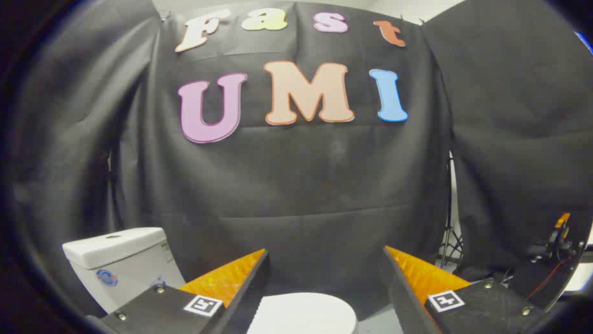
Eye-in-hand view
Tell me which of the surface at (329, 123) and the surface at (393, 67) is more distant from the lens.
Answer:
The surface at (393, 67).
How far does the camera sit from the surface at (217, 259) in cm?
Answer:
71.0 cm.
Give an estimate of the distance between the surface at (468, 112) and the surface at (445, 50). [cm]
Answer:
56.8 cm.
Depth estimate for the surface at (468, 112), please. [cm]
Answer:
88.4 cm.
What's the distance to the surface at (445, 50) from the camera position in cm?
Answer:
95.2 cm.
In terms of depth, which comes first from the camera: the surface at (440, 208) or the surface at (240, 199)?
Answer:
The surface at (240, 199).
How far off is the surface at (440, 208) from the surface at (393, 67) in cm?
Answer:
92.7 cm.
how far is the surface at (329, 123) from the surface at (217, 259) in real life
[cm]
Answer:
76.3 cm.
